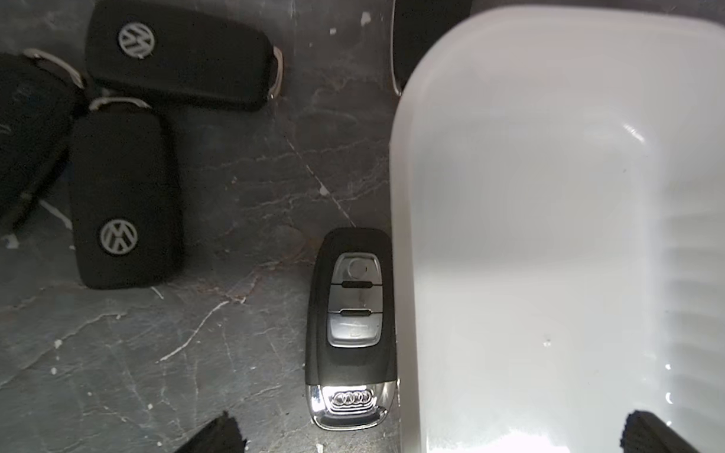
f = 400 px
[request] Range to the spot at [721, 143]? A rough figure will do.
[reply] The camera is separated from the spot at [721, 143] by 0.15 m.
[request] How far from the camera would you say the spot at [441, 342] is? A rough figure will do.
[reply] The spot at [441, 342] appears at a camera distance of 0.18 m.
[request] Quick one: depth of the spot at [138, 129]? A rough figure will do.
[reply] Looking through the camera, the spot at [138, 129] is about 0.17 m away.
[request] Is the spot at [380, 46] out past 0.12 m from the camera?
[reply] yes
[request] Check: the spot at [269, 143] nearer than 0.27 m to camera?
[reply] yes
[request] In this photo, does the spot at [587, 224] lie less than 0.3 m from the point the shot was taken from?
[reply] yes
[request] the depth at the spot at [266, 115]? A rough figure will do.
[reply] The estimated depth of the spot at [266, 115] from the camera is 0.19 m.
